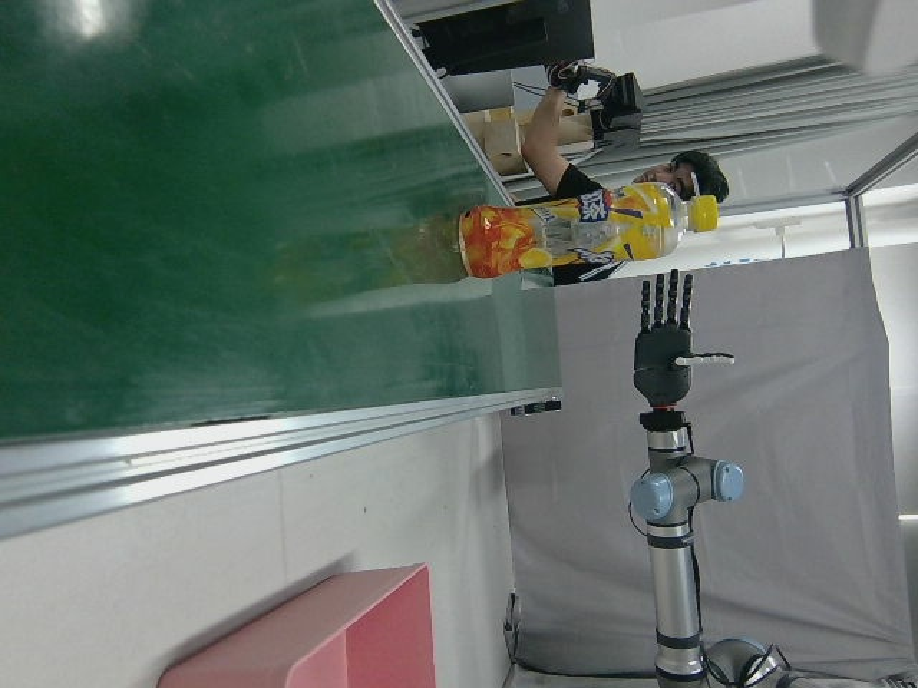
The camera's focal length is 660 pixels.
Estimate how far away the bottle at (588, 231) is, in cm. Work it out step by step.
Real size ≈ 6.2 cm
Endpoints: (584, 196), (593, 264)
Size in pixels = √((593 − 584)² + (264 − 196)²) = 69 px
Depth = focal length × real size ÷ size in pixels = 660 × 6.2 ÷ 69 = 59.3 cm
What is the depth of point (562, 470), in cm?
176.4
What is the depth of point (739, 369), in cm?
165.9
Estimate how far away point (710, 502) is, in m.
1.661
